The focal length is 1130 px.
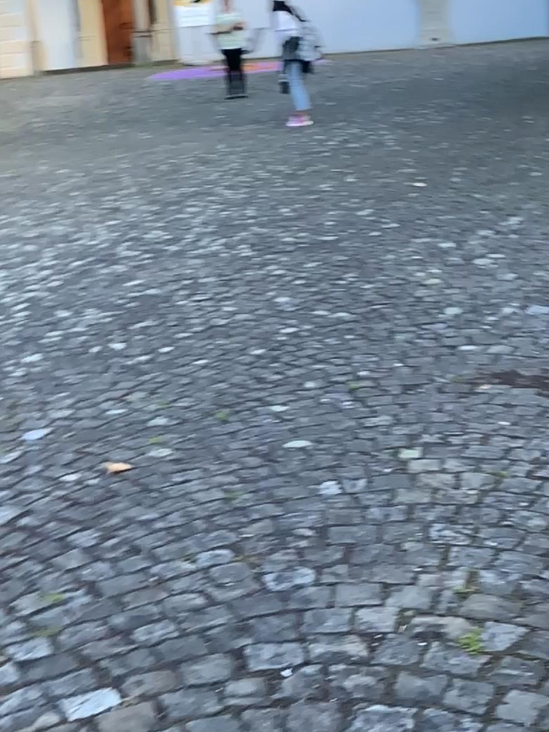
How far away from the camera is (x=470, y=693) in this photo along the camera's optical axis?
1963 mm

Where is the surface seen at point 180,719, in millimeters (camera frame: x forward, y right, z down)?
(1957, -159, 587)

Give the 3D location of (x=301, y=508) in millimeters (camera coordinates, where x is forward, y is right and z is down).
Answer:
(2861, 66, 351)

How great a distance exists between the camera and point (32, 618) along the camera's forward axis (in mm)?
2378

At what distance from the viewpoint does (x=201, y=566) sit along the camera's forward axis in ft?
8.43

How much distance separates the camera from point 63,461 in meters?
3.41

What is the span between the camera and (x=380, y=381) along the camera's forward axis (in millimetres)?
3919

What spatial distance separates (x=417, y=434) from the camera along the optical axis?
3345mm

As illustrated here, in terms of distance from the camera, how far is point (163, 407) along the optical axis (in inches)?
151

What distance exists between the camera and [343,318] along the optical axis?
484 cm

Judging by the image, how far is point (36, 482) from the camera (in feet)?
10.6
